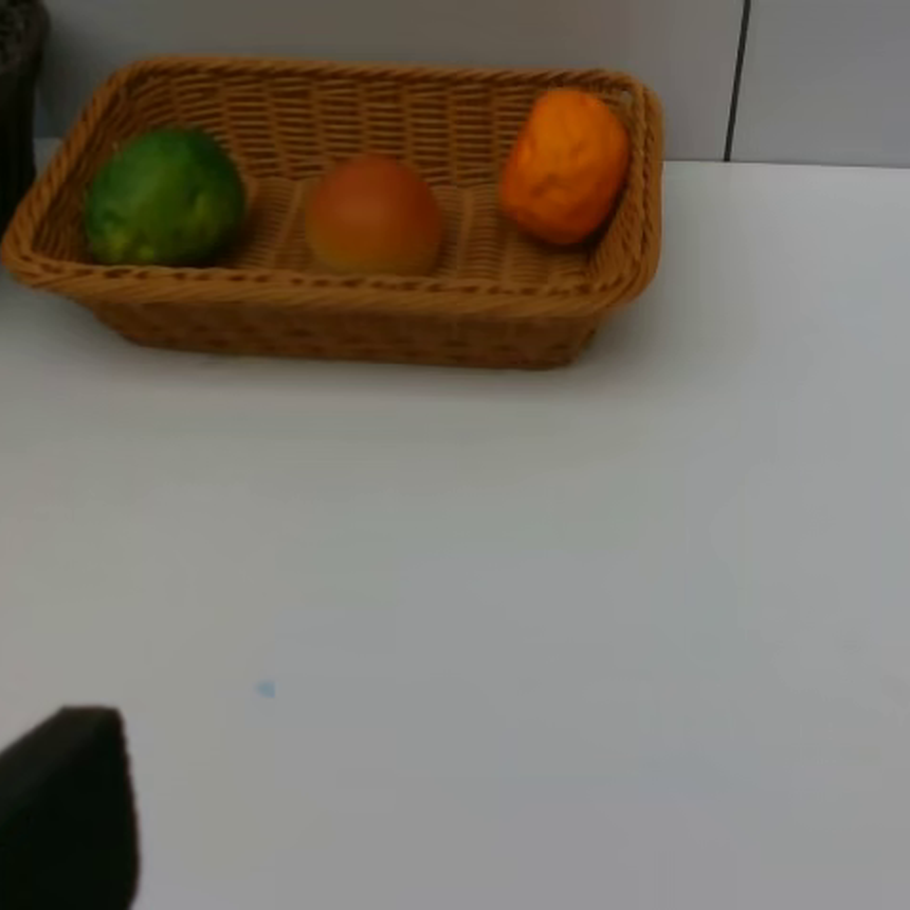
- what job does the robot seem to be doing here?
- It looks like a pick-and-place job, moving fruit into or out of a basket.
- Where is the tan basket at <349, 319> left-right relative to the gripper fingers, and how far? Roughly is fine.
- 3 inches to the left
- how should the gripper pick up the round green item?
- Open wide, come down from above and close gently around its sides so it doesn't roll or get squashed.
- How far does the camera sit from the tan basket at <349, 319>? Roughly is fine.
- Roughly 21 inches
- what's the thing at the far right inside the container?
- It's a bright orange, wrinkly fruit that looks like a mandarin.
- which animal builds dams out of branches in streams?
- a beaver
